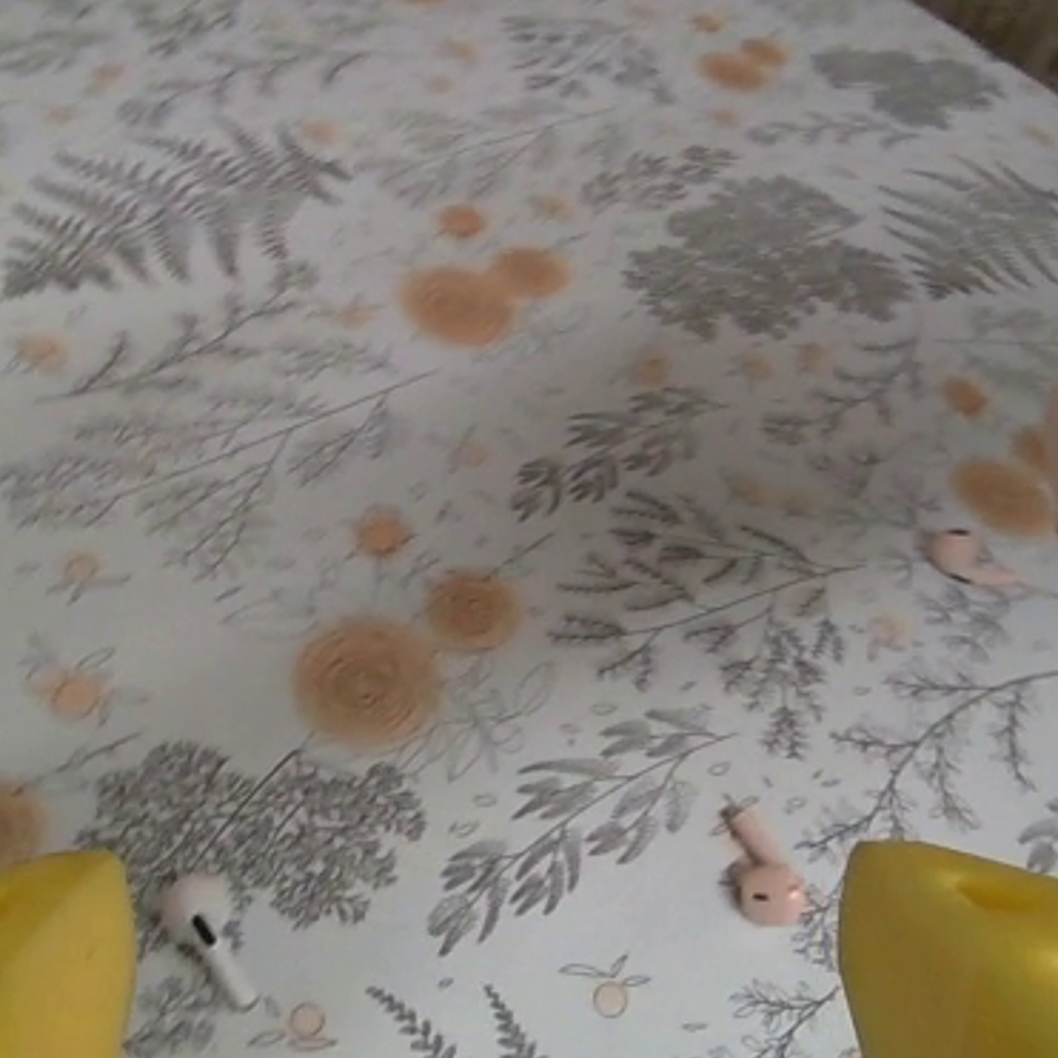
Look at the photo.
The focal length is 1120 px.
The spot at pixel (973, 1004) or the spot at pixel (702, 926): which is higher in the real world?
the spot at pixel (973, 1004)
